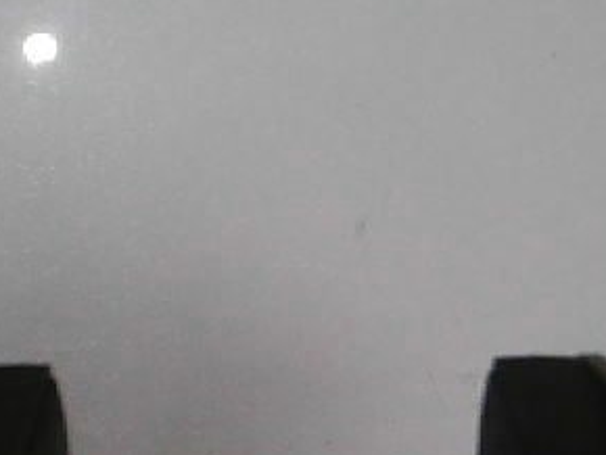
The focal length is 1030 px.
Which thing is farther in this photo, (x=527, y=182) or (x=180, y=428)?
(x=527, y=182)

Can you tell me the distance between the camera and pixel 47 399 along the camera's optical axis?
10.5 centimetres

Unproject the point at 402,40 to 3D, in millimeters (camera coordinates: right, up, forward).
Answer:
(38, 72, 393)

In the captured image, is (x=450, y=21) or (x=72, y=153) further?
(x=450, y=21)

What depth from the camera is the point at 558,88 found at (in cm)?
39.1

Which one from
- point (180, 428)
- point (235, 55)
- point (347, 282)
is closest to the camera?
point (180, 428)

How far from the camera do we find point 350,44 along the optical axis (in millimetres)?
391

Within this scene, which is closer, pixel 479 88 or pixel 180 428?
pixel 180 428

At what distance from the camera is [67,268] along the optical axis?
1.144 feet

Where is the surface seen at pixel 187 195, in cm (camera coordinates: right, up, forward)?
(-4.1, 1.1, 36.2)

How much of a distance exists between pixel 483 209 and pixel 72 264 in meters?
0.146

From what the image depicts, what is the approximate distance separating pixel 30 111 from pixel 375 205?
0.130 meters

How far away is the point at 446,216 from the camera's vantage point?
14.49 inches

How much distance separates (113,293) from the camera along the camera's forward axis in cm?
34.7

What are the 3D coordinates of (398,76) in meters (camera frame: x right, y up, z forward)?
(0.036, 0.057, 0.387)

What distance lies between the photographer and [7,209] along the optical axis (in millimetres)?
354

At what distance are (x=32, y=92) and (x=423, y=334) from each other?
0.165 meters

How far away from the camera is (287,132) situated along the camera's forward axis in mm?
375

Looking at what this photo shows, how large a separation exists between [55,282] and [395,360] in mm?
117

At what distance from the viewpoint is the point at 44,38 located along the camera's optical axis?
1.249ft

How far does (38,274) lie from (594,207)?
0.197 meters

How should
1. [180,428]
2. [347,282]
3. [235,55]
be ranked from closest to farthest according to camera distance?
[180,428] < [347,282] < [235,55]

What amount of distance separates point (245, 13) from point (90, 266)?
0.116 m
